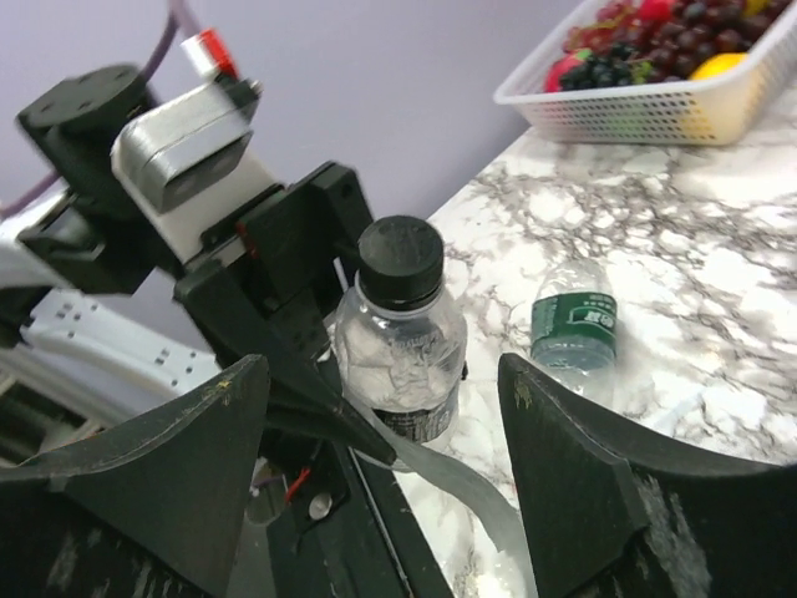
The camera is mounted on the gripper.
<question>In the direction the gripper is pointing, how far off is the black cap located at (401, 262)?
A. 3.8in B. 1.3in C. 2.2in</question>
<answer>B</answer>
